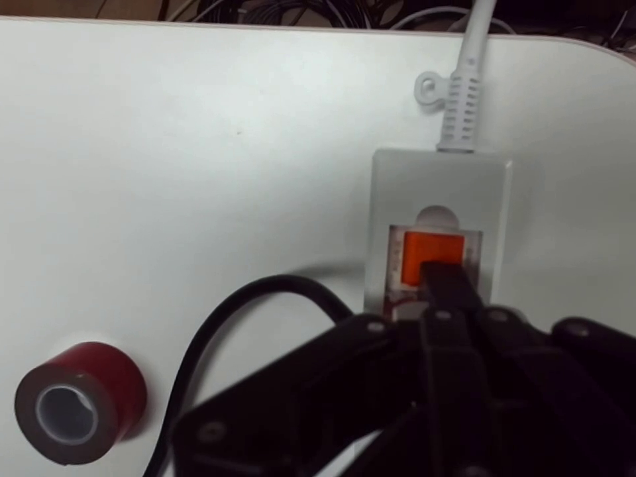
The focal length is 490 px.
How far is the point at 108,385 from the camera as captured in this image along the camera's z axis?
9.14 inches

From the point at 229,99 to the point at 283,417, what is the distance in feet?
0.513

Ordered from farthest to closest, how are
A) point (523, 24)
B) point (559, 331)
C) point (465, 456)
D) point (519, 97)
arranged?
point (523, 24) → point (519, 97) → point (559, 331) → point (465, 456)

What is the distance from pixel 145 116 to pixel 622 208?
207mm

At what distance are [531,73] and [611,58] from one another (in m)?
0.030

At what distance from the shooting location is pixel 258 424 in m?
0.089

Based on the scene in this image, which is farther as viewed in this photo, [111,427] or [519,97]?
[111,427]

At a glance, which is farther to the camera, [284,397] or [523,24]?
[523,24]

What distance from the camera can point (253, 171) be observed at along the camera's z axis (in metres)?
0.217

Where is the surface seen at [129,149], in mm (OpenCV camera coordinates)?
(-84, -40, 227)

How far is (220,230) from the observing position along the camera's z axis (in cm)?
22.6

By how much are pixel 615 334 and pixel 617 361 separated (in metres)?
0.012

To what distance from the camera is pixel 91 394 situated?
0.230 metres

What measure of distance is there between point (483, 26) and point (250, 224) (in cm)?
12.6

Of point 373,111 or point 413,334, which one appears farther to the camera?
point 373,111

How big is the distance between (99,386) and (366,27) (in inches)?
30.80

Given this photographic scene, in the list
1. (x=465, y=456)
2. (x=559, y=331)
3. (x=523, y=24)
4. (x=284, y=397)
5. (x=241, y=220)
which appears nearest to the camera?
(x=465, y=456)

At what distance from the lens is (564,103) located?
0.609 ft

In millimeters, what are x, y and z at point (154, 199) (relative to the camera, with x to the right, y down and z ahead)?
(-74, -18, 229)

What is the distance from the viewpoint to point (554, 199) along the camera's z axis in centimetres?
19.4

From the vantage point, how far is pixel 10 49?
228 mm

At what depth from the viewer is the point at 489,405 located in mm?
85

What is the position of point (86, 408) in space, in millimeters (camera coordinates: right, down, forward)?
(-107, 79, 236)
